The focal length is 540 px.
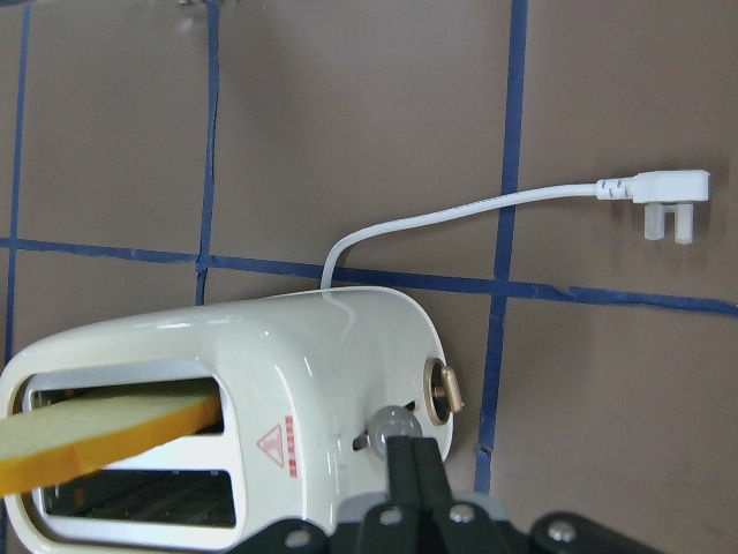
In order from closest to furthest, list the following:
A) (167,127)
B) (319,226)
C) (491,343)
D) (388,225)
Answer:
(491,343), (388,225), (319,226), (167,127)

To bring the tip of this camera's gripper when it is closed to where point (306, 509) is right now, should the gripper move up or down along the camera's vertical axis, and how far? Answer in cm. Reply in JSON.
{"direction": "down", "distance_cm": 3.4}

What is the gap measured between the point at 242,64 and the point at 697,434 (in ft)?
1.297

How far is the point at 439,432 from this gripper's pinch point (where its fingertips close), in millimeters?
158

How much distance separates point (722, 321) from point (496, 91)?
0.187m

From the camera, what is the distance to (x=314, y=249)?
391 millimetres

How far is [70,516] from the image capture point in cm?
28.0

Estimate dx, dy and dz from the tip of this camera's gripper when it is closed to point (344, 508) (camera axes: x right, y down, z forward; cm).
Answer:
(-2.1, 2.2, 2.5)

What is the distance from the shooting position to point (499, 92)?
0.337 meters

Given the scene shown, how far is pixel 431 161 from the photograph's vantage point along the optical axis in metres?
0.355

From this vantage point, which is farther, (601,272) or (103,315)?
(103,315)

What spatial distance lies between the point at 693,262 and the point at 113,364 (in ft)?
1.008

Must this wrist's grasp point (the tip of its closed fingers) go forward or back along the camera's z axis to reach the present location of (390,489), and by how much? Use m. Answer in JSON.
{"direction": "back", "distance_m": 0.031}

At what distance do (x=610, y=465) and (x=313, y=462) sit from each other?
0.196 m

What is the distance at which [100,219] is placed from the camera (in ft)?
1.564

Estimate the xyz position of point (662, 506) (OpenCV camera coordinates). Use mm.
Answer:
(166, 129, 302)

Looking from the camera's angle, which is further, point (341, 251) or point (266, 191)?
point (266, 191)

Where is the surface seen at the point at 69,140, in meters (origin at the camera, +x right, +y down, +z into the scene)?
(-0.276, -0.127, 0.491)

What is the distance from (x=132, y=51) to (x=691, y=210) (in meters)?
0.444

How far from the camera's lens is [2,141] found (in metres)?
0.523

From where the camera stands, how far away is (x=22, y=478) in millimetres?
186

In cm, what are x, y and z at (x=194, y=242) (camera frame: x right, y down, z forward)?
(-14.3, -2.9, 43.5)

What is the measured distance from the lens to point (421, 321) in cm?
33.2

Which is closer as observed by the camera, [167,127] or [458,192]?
[458,192]

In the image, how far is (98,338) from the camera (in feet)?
0.848

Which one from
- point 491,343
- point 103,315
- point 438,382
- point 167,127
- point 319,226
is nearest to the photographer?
point 438,382

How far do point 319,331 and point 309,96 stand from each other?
22.0 cm
